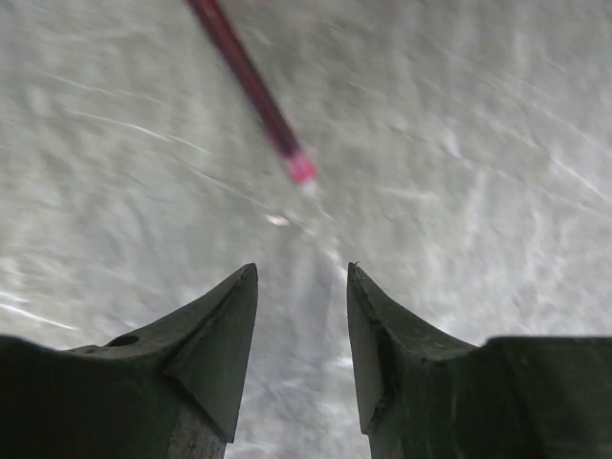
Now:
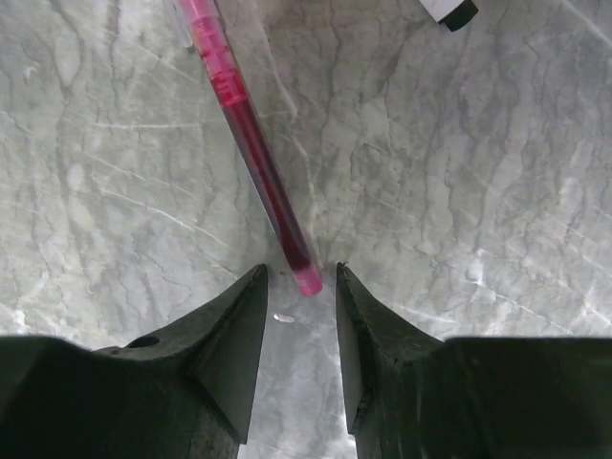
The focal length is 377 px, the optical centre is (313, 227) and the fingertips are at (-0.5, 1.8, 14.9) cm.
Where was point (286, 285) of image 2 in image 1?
[273, 185]
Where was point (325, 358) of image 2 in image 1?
[324, 256]
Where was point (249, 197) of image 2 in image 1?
[221, 96]
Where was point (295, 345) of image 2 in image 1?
[293, 246]
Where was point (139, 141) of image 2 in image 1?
[98, 52]
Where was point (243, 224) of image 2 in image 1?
[219, 126]
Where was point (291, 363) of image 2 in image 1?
[293, 269]
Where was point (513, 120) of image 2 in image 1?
out of view
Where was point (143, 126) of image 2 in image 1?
[100, 36]
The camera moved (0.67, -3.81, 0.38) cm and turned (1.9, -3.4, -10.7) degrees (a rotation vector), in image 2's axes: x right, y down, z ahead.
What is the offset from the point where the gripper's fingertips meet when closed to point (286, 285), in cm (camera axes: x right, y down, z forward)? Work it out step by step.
In image 1: (273, 185)
Lens distortion: small
With the camera's turn undone = (273, 185) rotated by (-1.9, 3.4, 10.7) degrees = (303, 193)
Parallax in y = 193 - 285 = -92 px
Pixels from centre = 193 - 227 = -34 px
Depth = (focal length × move down - pixels from centre × move ahead) / parallax = (377 × (-3.81) - (-34) × 0.38) / (-92) = (-1436.37 - (-12.92)) / (-92) = -1423.45 / (-92) = 15.5 cm
Right of the camera = (x - centre x) × depth / focal length = (286 - 313) × 15.5 / 377 = -1.1 cm
Down from the camera = (y - centre y) × depth / focal length = (285 - 227) × 15.5 / 377 = 2.4 cm
Offset = (right, down, depth) - fingertips = (-1.1, 2.4, 15.5) - (-0.5, 1.8, 14.9) = (-0.6, 0.6, 0.6) cm
If I closed now, would that point be between the fingertips? yes
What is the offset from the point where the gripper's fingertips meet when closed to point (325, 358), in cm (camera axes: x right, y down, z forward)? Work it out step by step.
In image 1: (324, 256)
Lens distortion: small
With the camera's turn undone = (324, 256) rotated by (-1.9, 3.4, 10.7) degrees = (340, 272)
Parallax in y = 272 - 358 = -86 px
Pixels from centre = 272 - 227 = 45 px
Depth = (focal length × move down - pixels from centre × move ahead) / parallax = (377 × (-3.81) - 45 × 0.38) / (-86) = (-1436.37 - 17.1) / (-86) = -1453.47 / (-86) = 16.9 cm
Right of the camera = (x - centre x) × depth / focal length = (325 - 313) × 16.9 / 377 = 0.5 cm
Down from the camera = (y - centre y) × depth / focal length = (358 - 227) × 16.9 / 377 = 5.9 cm
Offset = (right, down, depth) - fingertips = (0.5, 5.9, 16.9) - (-0.5, 1.8, 14.9) = (1.0, 4.1, 2.0) cm
If I closed now, would that point be between the fingertips? no
